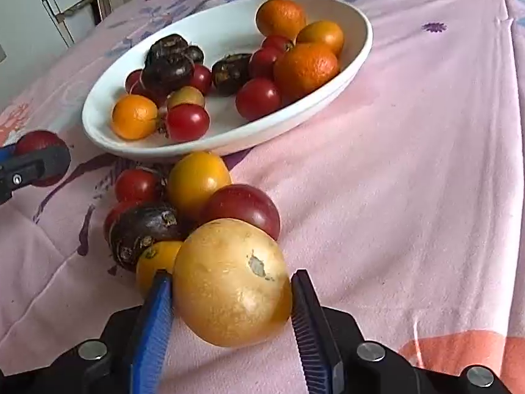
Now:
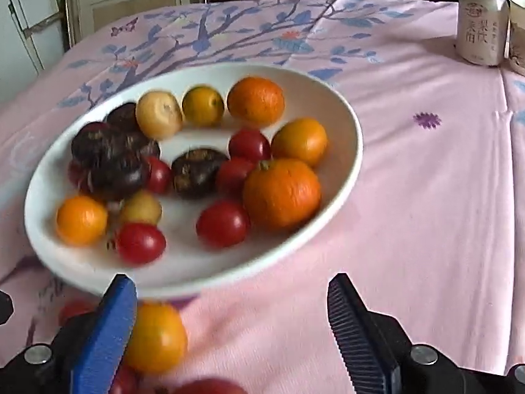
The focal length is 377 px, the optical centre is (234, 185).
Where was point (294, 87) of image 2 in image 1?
[312, 5]
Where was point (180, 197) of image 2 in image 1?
[220, 95]
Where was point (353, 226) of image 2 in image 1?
[372, 99]
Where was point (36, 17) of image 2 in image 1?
[67, 2]
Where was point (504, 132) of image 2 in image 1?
[505, 32]
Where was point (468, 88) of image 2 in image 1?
[472, 4]
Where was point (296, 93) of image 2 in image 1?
[314, 9]
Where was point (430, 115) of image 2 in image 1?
[437, 24]
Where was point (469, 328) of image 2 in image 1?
[484, 165]
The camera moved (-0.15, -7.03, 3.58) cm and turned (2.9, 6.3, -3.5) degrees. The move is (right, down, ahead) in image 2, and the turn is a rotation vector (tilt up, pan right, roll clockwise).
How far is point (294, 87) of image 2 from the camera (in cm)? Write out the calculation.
Match in image 1: (312, 5)
Lens distortion: too large to triangulate
Depth ≈ 32.0 cm
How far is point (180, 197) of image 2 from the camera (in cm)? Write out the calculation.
Match in image 1: (220, 95)
Lens distortion: small
Without the rotation = (220, 95) rotated by (-2.9, -6.3, 3.5) degrees = (184, 112)
Parallax in y = 112 - 197 = -85 px
Pixels from centre = 112 - 185 = -73 px
Depth = (focal length * move down - pixels from centre * move ahead) / parallax = (377 * (-7.03) - (-73) * 3.58) / (-85) = (-2650.31 - (-261.34)) / (-85) = -2388.97 / (-85) = 28.1 cm
